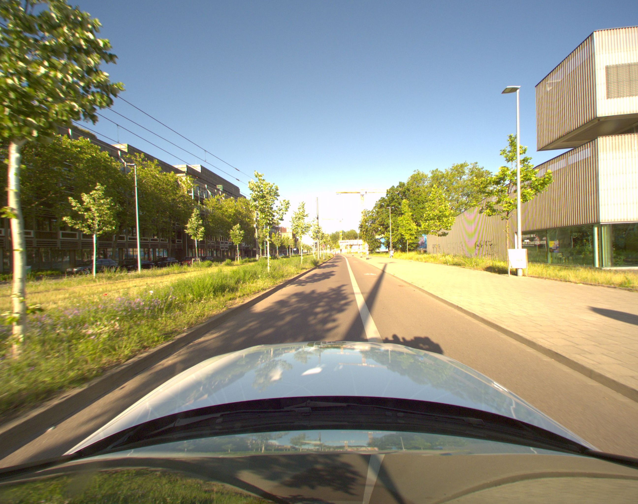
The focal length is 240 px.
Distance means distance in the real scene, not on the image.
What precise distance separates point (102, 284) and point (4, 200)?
92.4 ft

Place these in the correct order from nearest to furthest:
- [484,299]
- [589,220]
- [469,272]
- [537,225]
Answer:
[484,299] → [469,272] → [589,220] → [537,225]

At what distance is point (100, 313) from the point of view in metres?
4.58

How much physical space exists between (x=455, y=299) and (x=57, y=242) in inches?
1874

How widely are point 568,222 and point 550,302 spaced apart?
14.6m

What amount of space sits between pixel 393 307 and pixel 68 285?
15465mm

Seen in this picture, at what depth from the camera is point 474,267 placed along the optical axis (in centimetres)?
1529

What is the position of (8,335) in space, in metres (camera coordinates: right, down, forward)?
(-4.54, 1.21, 3.45)

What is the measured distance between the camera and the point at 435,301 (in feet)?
23.6

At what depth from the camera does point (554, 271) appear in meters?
10.2

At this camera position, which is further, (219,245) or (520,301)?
(219,245)

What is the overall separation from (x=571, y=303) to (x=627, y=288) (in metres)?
3.03

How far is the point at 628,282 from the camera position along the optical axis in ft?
24.1

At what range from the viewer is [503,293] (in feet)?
23.8

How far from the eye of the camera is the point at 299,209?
23.1 m

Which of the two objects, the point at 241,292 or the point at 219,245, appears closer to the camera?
the point at 241,292

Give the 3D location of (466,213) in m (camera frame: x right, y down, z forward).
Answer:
(18.54, -4.73, 30.95)

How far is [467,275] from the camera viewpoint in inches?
467

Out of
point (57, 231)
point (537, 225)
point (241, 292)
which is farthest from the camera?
point (57, 231)

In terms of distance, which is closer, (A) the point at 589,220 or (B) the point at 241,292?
(B) the point at 241,292

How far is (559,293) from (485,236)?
74.5 feet

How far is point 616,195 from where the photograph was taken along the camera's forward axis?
13.5 meters

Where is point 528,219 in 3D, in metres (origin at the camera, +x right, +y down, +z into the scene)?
(16.74, -2.46, 19.45)
